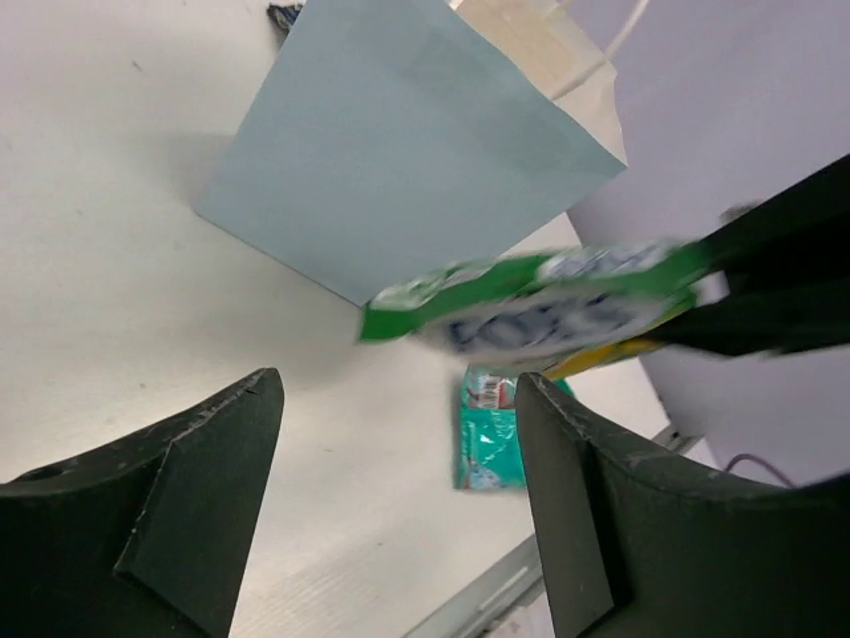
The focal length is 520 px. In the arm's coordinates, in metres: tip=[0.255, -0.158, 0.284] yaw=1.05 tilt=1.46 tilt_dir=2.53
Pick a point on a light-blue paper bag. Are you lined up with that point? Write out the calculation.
Light-blue paper bag: pixel (396, 152)
Going straight down, the gripper lands at: (156, 522)
Offset right in the picture ≈ 0.055 m
Offset up in the picture ≈ 0.218 m
Picture right, in the arm's axes = (cos(yaw), sin(yaw)) = (cos(1.05), sin(1.05)) = (0.498, 0.867)
Picture up, in the arm's axes = (-sin(yaw), cos(yaw)) = (-0.867, 0.498)
Move = offset right * picture right + offset up * picture up = 0.055 * (0.498, 0.867) + 0.218 * (-0.867, 0.498) = (-0.162, 0.156) m
New position = tip + move = (0.255, -0.158) + (-0.162, 0.156) = (0.093, -0.002) m
Length of the move = sqrt((-0.162)^2 + 0.156^2) = 0.225 m
Lined up (within 0.02 m)? 0.225 >= 0.02, so no
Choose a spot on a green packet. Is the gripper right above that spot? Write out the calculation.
Green packet: pixel (526, 313)
Going straight down, the gripper lands at: (156, 522)
Offset right in the picture ≈ 0.055 m
Offset up in the picture ≈ 0.043 m
Picture right, in the arm's axes = (cos(yaw), sin(yaw)) = (cos(1.05), sin(1.05)) = (0.498, 0.867)
Picture up, in the arm's axes = (-sin(yaw), cos(yaw)) = (-0.867, 0.498)
Move = offset right * picture right + offset up * picture up = 0.055 * (0.498, 0.867) + 0.043 * (-0.867, 0.498) = (-0.010, 0.069) m
New position = tip + move = (0.255, -0.158) + (-0.010, 0.069) = (0.245, -0.089) m
Length of the move = sqrt((-0.010)^2 + 0.069^2) = 0.070 m
Lined up (within 0.02 m)? 0.070 >= 0.02, so no
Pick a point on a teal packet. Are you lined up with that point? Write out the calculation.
Teal packet: pixel (488, 459)
Going straight down, the gripper lands at: (156, 522)
Offset right in the picture ≈ 0.274 m
Offset up in the picture ≈ 0.087 m
Picture right, in the arm's axes = (cos(yaw), sin(yaw)) = (cos(1.05), sin(1.05)) = (0.498, 0.867)
Picture up, in the arm's axes = (-sin(yaw), cos(yaw)) = (-0.867, 0.498)
Move = offset right * picture right + offset up * picture up = 0.274 * (0.498, 0.867) + 0.087 * (-0.867, 0.498) = (0.061, 0.281) m
New position = tip + move = (0.255, -0.158) + (0.061, 0.281) = (0.316, 0.123) m
Length of the move = sqrt(0.061^2 + 0.281^2) = 0.288 m
Lined up (within 0.02 m)? 0.288 >= 0.02, so no
